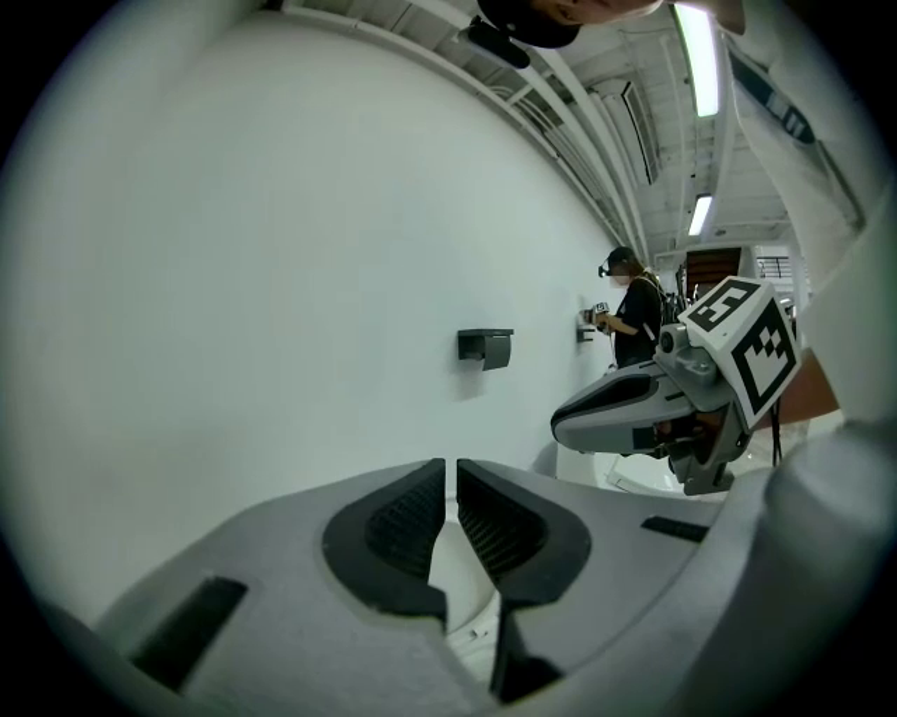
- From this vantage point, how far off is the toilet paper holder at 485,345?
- 63.2 centimeters.
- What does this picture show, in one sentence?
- It shows a gripper's view of a white wall with a dark paper holder, with another marker-topped gripper and a person in black off to the right.
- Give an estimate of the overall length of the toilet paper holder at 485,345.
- 17.9 centimeters.
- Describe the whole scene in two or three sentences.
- A fisheye view looks out over the grey and black jaws of a gripper towards a plain white wall with a dark toilet paper holder on it. To the right is a second gripper carrying a cube with black and white markers, and further back a person in a black shirt and cap stands by the wall. Pipes and bright strip lights run along the white ceiling.
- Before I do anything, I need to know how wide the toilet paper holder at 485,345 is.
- 12.5 centimeters.
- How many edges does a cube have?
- 12 edges
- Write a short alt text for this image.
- Fisheye gripper view of a wall-mounted toilet paper holder in a white room.
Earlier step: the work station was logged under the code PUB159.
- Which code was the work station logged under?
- PUB159
